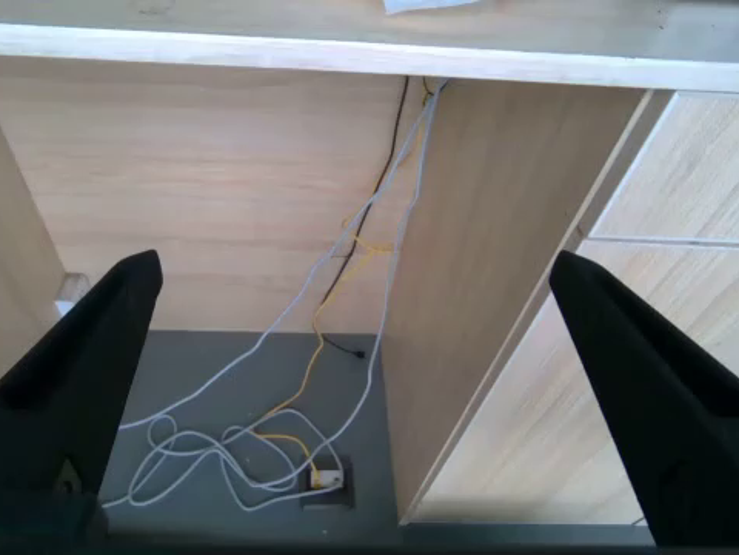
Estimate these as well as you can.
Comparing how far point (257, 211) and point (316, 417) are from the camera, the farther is point (316, 417).
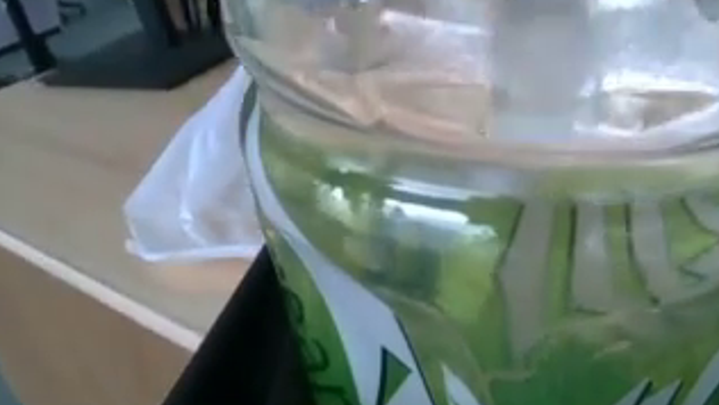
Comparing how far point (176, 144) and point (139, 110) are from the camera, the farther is point (139, 110).
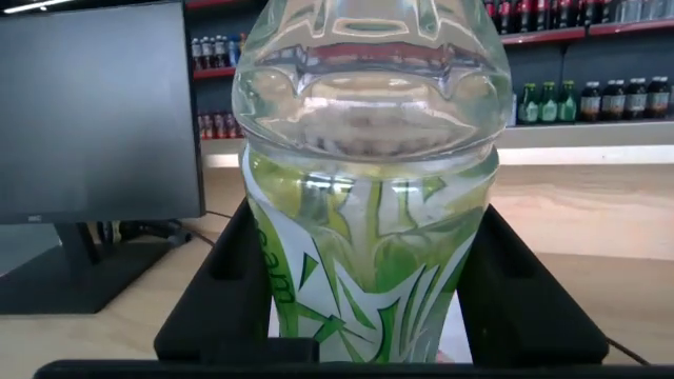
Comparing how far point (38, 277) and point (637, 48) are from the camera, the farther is point (637, 48).
